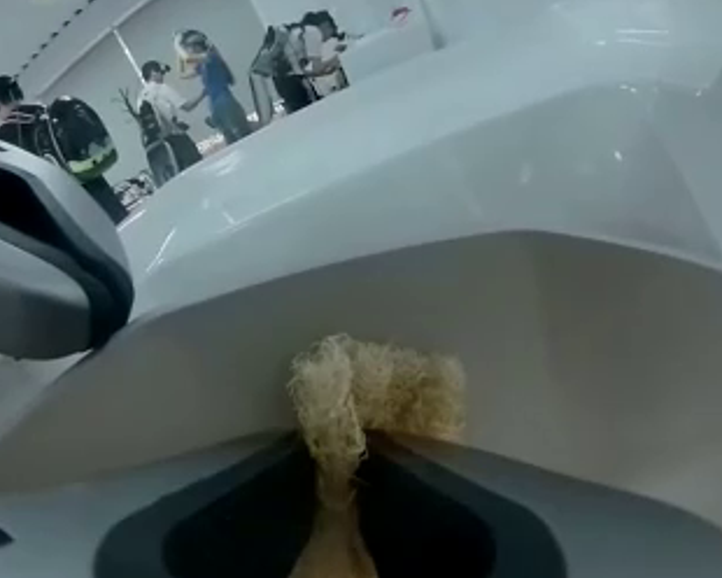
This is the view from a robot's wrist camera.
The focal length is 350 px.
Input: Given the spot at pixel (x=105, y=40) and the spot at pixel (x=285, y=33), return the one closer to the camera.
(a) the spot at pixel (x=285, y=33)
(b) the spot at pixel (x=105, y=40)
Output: a
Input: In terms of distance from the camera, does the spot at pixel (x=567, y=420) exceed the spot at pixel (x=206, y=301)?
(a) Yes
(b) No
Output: a
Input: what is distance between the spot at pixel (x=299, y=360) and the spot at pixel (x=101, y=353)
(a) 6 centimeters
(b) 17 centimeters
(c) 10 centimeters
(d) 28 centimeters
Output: a
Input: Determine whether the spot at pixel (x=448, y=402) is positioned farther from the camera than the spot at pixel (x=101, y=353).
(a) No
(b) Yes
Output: b
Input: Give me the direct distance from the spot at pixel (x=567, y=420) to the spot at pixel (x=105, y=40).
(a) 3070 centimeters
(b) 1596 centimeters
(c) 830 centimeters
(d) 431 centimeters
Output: d
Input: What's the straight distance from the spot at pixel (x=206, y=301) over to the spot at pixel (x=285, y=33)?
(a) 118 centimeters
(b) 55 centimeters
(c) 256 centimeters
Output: c
